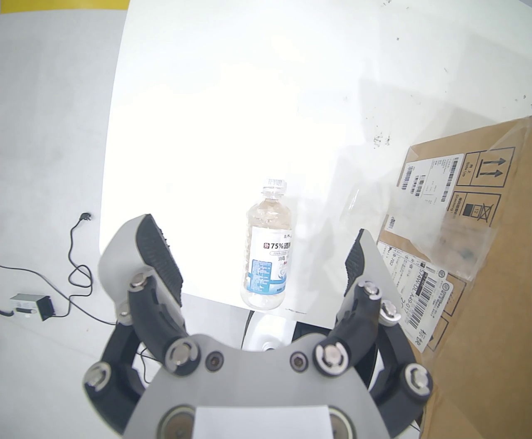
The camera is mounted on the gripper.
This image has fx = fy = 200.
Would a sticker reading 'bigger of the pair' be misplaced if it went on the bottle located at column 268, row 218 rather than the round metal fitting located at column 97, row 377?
no
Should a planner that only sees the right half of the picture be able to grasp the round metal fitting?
no
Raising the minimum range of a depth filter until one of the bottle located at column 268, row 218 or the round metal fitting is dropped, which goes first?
the round metal fitting
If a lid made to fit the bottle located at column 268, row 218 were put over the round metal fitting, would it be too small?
no
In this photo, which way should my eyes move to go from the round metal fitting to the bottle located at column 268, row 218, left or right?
right
